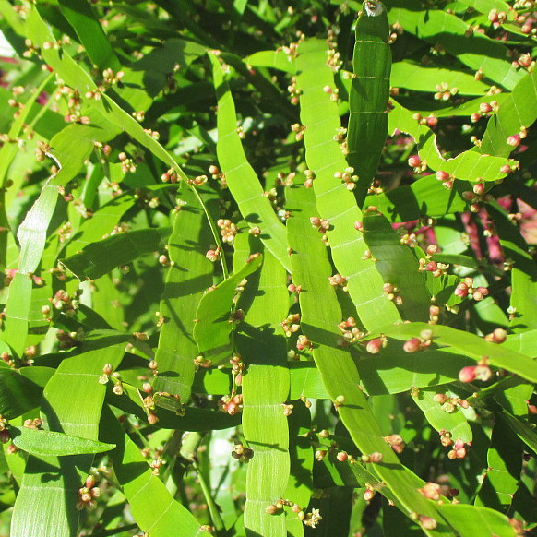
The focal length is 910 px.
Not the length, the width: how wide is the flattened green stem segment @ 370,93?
1.4 cm

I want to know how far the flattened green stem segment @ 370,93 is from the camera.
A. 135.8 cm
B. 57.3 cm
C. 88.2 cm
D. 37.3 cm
D

